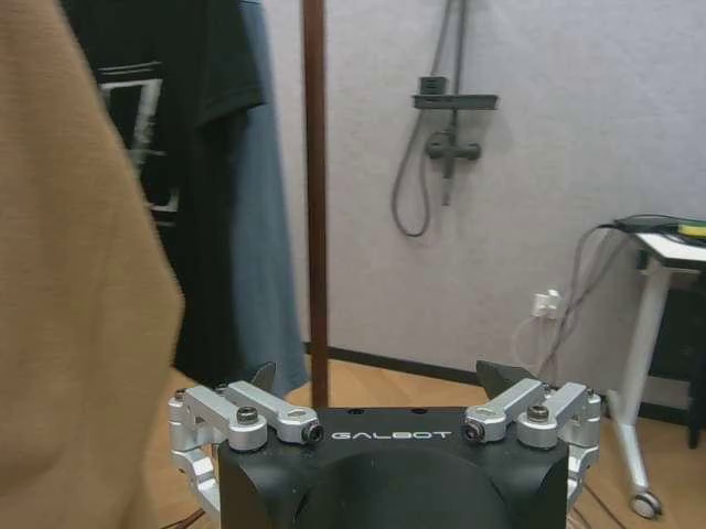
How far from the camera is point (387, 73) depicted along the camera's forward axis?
1407mm

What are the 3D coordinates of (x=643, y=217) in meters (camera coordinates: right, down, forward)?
(0.873, -0.123, 1.154)

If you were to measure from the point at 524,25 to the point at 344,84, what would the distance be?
0.614 metres

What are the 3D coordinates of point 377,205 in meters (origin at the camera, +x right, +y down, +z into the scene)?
(0.128, -0.212, 1.562)

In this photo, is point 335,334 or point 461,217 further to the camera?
point 335,334

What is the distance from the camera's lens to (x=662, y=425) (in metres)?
1.414

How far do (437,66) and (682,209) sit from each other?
0.908 meters

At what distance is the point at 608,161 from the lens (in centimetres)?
127.6

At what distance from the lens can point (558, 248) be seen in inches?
54.82

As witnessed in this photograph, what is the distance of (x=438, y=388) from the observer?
160.1 centimetres

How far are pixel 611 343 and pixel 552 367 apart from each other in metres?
0.222

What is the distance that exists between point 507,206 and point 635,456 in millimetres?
854

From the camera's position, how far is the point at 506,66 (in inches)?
50.88

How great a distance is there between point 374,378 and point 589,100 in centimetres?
125.9

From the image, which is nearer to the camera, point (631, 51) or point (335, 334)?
point (631, 51)

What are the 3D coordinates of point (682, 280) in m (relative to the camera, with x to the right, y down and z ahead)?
(0.980, 0.061, 1.146)

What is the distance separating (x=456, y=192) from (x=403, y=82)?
0.433m

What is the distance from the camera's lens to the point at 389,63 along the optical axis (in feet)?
4.577

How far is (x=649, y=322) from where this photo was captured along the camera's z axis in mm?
1160

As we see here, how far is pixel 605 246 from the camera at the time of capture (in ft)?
4.388
